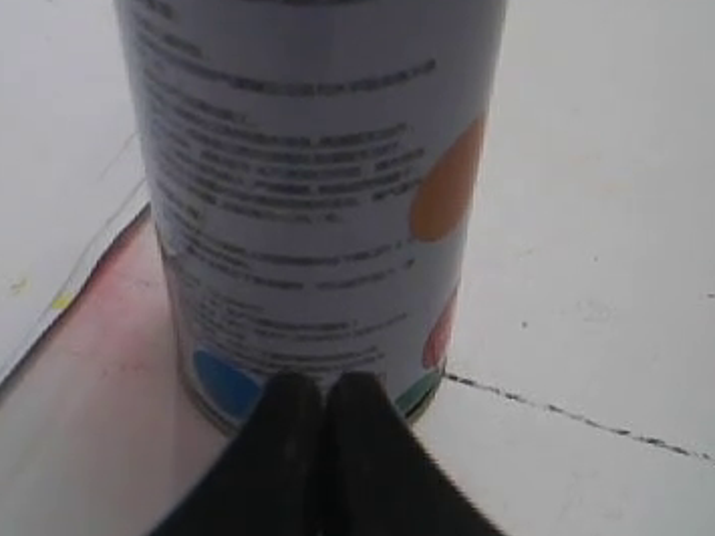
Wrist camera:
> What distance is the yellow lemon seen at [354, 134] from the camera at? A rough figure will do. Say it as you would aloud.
Yellow lemon not found.
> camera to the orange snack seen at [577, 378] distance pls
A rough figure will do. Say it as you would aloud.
No orange snack in view.
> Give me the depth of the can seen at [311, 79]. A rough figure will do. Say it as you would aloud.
Thirteen centimetres.
